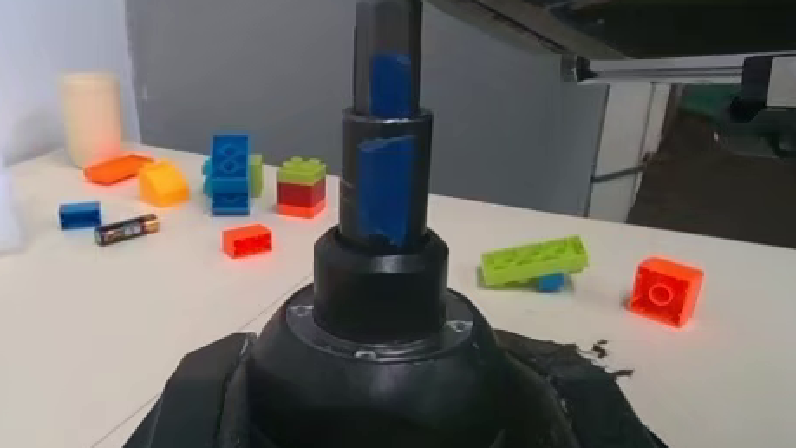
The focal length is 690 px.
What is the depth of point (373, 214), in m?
0.075
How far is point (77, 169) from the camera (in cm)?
71.0
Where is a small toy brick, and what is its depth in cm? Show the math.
Location: (666, 285)
Edges: (657, 319), (674, 263)
Apparent span = sqrt((674 - 657)**2 + (319 - 263)**2) = 59 px
Physical span ~ 3.4 cm
Distance = focal length * physical span / apparent span = 690 * 3.4 / 59 = 39.8 cm
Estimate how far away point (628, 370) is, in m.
0.355
